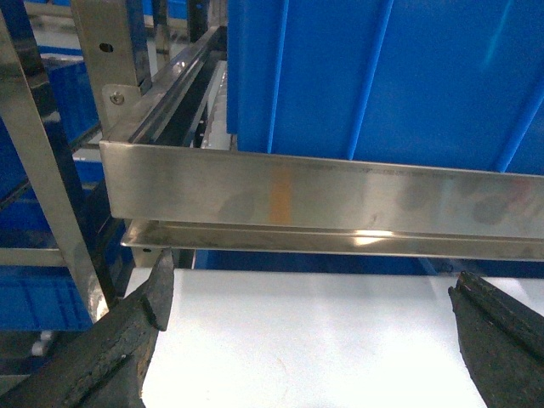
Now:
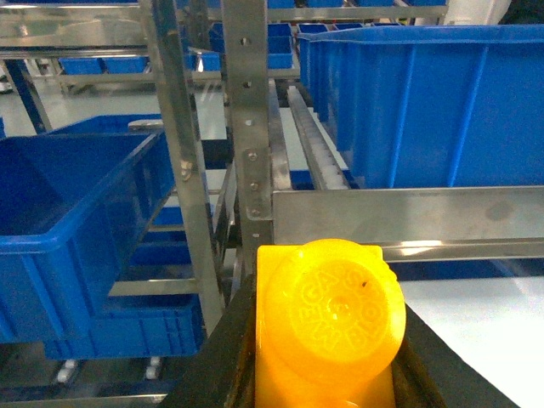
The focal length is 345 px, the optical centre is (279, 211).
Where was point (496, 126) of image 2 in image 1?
[416, 78]
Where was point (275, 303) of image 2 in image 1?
moved
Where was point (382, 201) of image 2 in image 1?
[257, 169]
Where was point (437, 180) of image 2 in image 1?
[333, 147]
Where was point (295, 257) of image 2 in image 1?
moved
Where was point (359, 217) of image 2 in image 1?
[227, 189]
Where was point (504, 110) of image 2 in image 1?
[427, 55]
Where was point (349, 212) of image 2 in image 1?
[212, 182]
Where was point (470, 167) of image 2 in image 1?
[379, 135]
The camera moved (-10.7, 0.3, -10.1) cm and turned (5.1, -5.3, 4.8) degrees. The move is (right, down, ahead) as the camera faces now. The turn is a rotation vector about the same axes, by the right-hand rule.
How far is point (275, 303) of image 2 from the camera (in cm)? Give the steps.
Match in image 1: it moved, so can't triangulate
Estimated depth ≈ 7.1 cm
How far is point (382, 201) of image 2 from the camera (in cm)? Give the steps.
Match in image 1: (257, 169)
Lens distortion: small
Without the rotation = (257, 169) rotated by (-5.1, 5.3, -4.8) degrees = (287, 201)
Shift in x = 287 - 382 = -95 px
Pixels from centre = 287 - 279 = 8 px
Depth = (focal length · move right - pixels from centre · move ahead) / shift = (345 · (-10.7) - 8 · (-10.1)) / (-95) = (-3691.5 - (-80.8)) / (-95) = -3610.7 / (-95) = 38.0 cm
